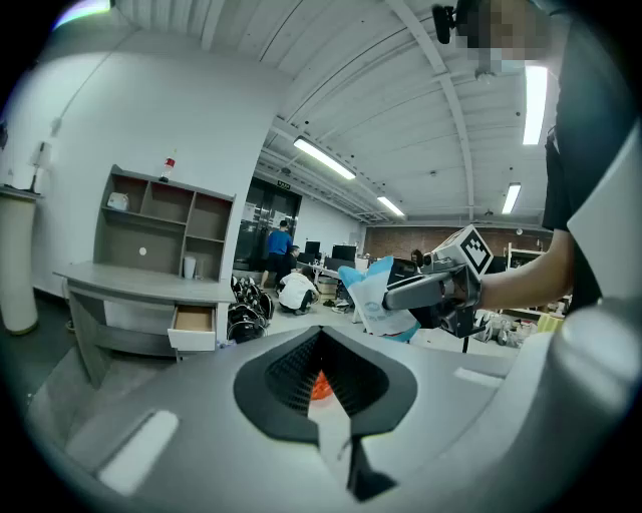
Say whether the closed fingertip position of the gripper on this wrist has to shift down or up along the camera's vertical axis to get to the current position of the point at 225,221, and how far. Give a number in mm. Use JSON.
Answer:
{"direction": "up", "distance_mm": 285}

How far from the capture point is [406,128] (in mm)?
1602

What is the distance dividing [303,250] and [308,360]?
4504 mm

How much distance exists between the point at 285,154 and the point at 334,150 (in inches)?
41.59

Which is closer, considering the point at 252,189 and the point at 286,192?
the point at 252,189

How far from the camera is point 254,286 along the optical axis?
2.21 meters

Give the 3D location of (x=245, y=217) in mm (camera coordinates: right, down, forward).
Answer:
(-1905, -905, 3565)

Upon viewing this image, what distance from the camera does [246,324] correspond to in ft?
3.62

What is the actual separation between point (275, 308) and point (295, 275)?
680 mm

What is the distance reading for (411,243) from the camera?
15.306ft

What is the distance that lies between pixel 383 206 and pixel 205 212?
4.70 meters

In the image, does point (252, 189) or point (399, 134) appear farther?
point (252, 189)

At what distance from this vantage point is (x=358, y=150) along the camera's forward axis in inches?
93.12

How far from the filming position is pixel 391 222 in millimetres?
5196

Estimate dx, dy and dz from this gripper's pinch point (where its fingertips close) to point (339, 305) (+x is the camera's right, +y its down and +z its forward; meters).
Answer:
(0.404, 1.065, 3.049)

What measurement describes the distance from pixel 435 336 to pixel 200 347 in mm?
3096

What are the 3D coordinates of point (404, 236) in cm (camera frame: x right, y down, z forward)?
(293.7, -57.8, 487.2)

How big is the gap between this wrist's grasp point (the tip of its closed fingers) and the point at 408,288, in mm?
122

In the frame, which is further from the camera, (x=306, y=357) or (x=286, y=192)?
(x=286, y=192)

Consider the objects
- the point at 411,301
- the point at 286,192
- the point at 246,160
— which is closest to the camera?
the point at 411,301

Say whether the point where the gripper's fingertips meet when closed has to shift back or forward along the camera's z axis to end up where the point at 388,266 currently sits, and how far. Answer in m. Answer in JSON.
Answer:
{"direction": "forward", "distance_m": 0.075}

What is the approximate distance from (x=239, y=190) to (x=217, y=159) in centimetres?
29.2

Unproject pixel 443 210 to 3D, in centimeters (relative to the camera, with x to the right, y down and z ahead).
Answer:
(362.2, -125.4, 364.7)

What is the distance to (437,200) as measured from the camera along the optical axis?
3258 mm

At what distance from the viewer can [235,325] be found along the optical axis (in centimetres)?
109.4

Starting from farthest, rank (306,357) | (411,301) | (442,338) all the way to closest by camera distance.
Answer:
(442,338) → (411,301) → (306,357)

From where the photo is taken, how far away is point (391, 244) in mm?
5186
